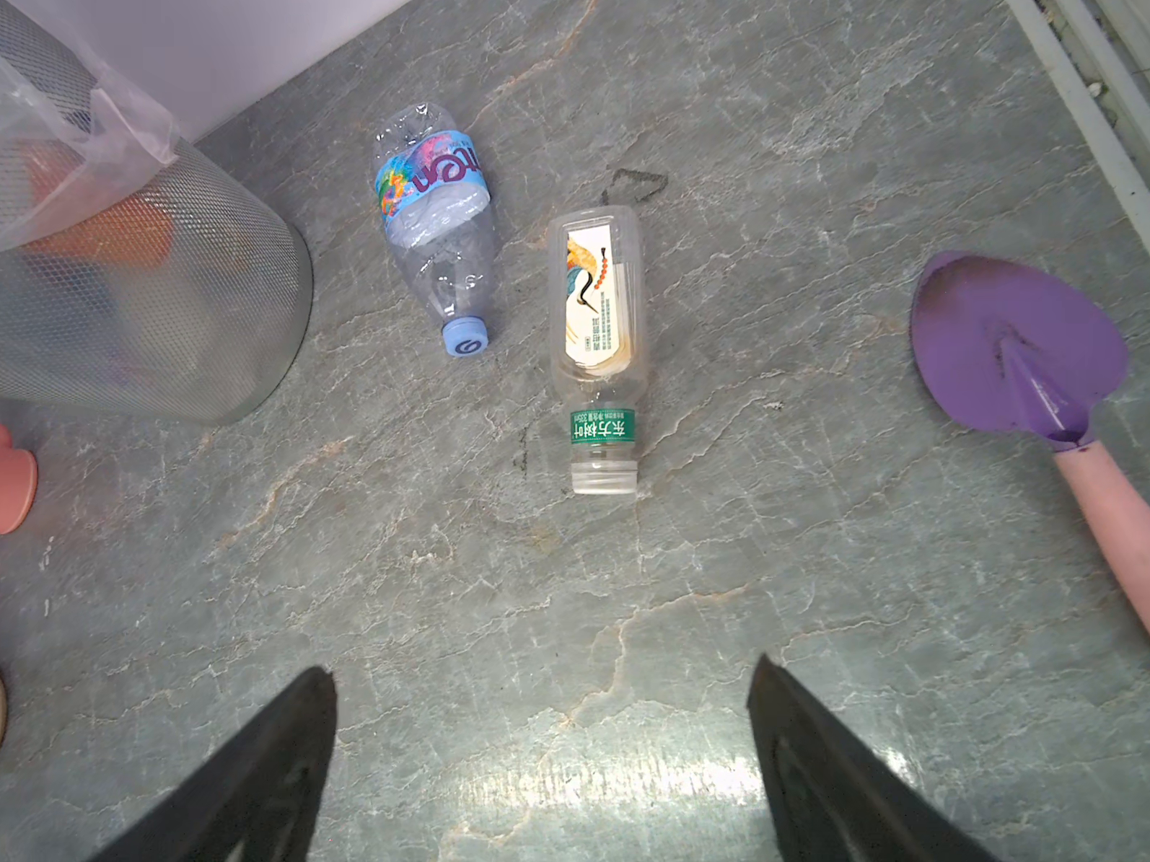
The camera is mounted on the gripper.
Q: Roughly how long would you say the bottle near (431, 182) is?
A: Approximately 199mm.
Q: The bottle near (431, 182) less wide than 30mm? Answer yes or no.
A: No.
